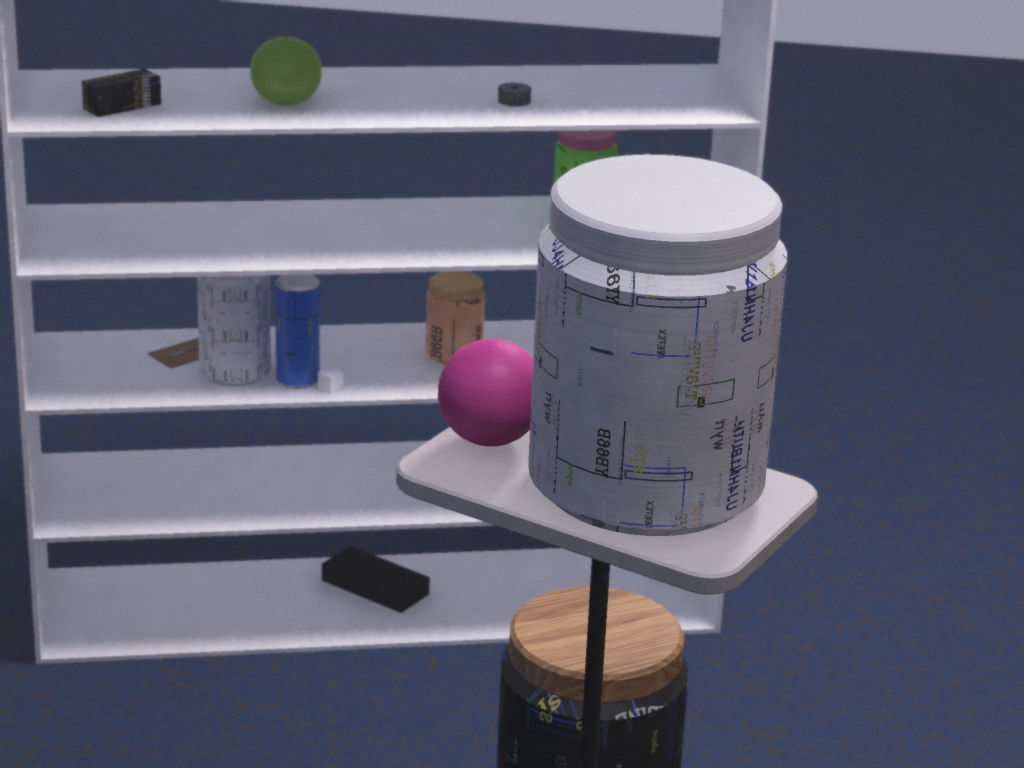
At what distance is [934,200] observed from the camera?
4366mm

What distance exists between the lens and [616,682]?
97.4 cm

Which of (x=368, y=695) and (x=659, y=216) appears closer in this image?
(x=659, y=216)

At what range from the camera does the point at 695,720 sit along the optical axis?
273.1 cm

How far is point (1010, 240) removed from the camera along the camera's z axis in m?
4.192

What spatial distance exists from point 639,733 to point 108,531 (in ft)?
6.009

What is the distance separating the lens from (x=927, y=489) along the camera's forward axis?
3.290m

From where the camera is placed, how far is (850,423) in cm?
347.6

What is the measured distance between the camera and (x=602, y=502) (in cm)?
77.5

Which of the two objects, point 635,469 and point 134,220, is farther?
point 134,220

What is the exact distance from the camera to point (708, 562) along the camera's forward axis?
76.8 cm

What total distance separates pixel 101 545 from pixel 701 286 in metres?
2.411

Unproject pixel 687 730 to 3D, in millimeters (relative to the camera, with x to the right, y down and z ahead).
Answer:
(211, 417, 2711)

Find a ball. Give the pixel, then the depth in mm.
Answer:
(487, 392), 815 mm

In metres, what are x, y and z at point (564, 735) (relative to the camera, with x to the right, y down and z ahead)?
(0.023, 0.153, 0.984)

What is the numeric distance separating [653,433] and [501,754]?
0.308m

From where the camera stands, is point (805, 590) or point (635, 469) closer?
point (635, 469)

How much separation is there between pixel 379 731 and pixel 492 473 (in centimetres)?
191.0
